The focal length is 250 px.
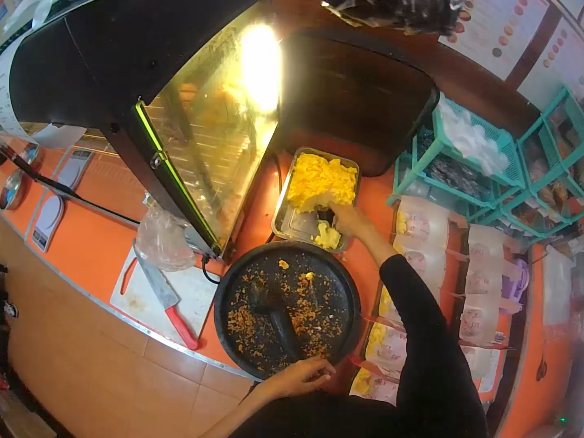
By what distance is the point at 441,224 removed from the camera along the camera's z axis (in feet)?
2.239

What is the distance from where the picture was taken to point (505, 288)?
0.598 meters

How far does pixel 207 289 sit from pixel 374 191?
0.599 m

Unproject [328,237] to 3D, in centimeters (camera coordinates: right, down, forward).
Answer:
(9.9, 5.1, 67.8)

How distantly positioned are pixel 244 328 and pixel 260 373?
0.118 m

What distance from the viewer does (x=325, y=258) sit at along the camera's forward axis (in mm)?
627

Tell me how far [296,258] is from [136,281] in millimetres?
459

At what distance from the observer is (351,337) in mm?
553

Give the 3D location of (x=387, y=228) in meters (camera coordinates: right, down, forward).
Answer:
(0.291, 0.029, 0.724)

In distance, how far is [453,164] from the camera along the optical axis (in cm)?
55.5

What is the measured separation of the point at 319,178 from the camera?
70.9 centimetres

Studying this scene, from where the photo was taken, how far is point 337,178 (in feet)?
2.345

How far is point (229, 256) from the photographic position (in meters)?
0.619

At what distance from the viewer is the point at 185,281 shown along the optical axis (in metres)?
0.607

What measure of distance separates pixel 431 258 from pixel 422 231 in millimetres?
88

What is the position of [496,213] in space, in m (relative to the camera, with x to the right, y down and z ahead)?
(0.659, -0.022, 0.601)
